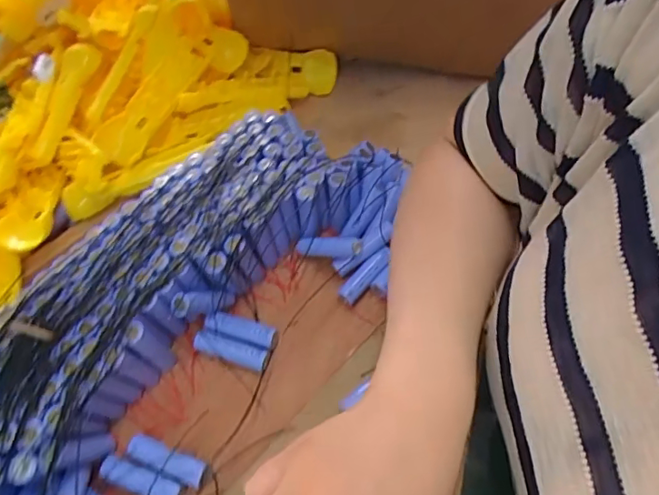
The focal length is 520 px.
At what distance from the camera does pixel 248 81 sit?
2.055ft

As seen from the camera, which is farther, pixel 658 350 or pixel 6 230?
pixel 6 230

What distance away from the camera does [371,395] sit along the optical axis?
29.6 cm

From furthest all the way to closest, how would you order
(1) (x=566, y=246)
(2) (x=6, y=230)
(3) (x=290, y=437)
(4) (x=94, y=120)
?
(4) (x=94, y=120) → (2) (x=6, y=230) → (3) (x=290, y=437) → (1) (x=566, y=246)

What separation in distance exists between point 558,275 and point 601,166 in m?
0.057

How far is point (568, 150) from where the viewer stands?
28.9cm

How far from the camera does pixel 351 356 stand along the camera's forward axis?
44.9 cm

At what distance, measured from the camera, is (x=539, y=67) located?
0.978 ft

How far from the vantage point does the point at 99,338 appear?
0.401m

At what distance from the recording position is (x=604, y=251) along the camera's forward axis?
0.241m

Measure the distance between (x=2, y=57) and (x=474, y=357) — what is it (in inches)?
24.00

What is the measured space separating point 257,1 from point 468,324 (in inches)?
20.86

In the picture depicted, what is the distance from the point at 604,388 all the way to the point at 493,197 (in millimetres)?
169

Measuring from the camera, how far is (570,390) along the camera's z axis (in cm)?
24.9

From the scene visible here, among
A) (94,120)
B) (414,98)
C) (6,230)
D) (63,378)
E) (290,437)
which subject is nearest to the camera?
(63,378)

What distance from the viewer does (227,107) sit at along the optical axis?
58.3cm

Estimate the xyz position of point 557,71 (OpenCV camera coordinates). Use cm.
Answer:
(12.4, -9.6, 28.3)

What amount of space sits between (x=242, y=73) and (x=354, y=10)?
0.619ft

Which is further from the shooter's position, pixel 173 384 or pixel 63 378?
pixel 173 384

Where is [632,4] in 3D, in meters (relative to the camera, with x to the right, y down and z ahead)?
(0.135, -0.109, 0.233)

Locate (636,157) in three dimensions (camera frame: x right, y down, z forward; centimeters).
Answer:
(13.8, -4.0, 23.4)

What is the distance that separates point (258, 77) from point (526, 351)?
0.485 m

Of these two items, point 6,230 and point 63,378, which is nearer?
point 63,378
